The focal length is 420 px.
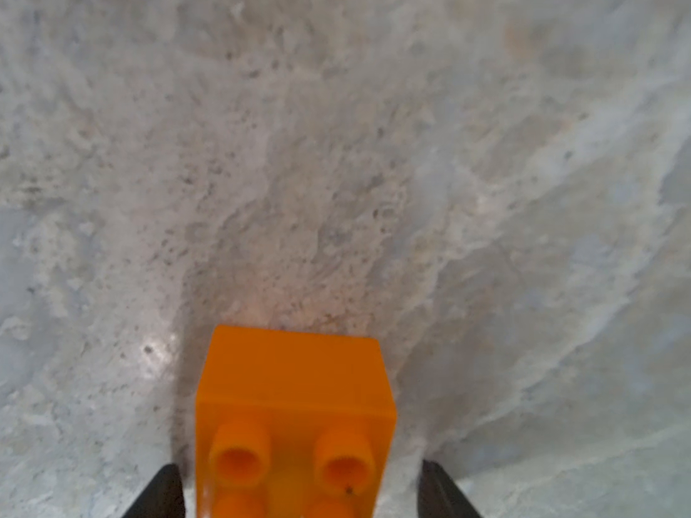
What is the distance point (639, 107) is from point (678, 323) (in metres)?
0.042

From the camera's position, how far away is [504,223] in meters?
0.077

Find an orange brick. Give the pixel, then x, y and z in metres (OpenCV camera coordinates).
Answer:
[290, 428], at (-0.009, 0.026, 0.070)

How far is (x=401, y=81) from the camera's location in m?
0.065

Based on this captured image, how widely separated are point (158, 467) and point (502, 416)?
0.254 ft

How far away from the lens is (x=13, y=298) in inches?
2.89

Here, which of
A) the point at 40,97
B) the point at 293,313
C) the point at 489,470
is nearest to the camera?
the point at 40,97

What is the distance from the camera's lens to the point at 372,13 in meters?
0.061

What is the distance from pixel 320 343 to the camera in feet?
0.264

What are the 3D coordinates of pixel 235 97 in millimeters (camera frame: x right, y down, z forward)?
(-18, -23, 63)

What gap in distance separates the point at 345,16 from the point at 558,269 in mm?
56

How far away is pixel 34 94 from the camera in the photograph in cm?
5.9

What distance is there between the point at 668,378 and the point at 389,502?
65 millimetres

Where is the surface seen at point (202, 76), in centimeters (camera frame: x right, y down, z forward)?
(-2.2, -2.6, 6.1)

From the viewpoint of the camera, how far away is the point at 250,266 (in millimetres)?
76

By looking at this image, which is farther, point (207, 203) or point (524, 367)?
point (524, 367)

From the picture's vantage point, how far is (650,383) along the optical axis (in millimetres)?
96
